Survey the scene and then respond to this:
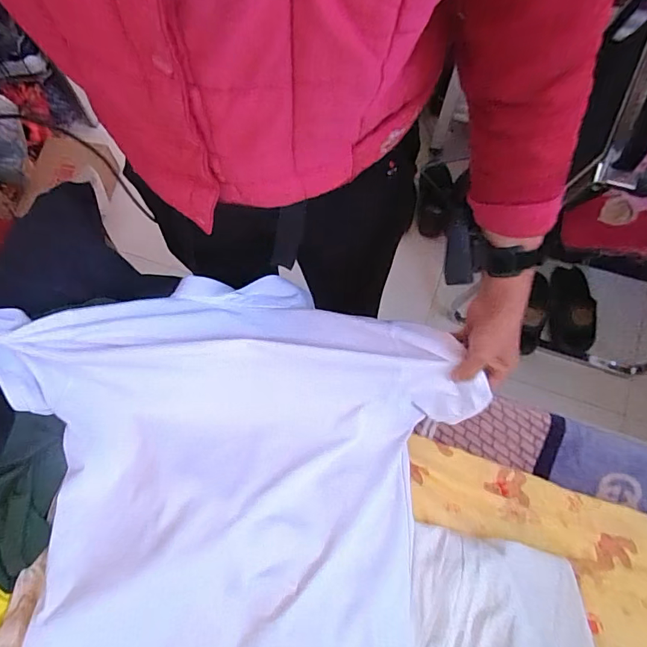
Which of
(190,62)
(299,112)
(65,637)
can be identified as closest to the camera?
(190,62)

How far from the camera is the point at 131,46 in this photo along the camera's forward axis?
0.241 metres

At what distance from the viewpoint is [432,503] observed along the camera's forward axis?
2.074ft

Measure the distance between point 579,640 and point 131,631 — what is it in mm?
585

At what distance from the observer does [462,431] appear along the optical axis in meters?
0.700

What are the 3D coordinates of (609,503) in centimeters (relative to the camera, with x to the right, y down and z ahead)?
(41.9, 27.3, 64.8)

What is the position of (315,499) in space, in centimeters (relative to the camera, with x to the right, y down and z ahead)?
(-1.3, 24.3, 56.1)

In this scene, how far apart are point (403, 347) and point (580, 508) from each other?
375 millimetres

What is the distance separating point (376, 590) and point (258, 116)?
0.545 meters

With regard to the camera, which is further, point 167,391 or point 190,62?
point 167,391

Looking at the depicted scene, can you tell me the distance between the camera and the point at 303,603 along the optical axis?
19.97 inches

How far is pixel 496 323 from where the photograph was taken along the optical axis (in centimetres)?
53.0

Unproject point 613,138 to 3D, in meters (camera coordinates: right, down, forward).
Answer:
(0.448, -0.279, 0.755)

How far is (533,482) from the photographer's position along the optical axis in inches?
26.08

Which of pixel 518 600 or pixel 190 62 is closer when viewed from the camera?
pixel 190 62

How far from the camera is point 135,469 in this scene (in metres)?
0.546

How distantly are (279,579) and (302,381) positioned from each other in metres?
0.261

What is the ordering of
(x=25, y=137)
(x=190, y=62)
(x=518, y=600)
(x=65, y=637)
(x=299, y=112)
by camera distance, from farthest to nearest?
(x=25, y=137), (x=518, y=600), (x=65, y=637), (x=299, y=112), (x=190, y=62)

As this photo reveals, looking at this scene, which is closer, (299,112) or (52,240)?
(299,112)

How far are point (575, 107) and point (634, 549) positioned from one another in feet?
1.989

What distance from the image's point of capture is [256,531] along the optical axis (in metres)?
0.525

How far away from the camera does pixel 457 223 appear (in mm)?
516

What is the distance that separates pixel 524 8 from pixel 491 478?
0.589 meters
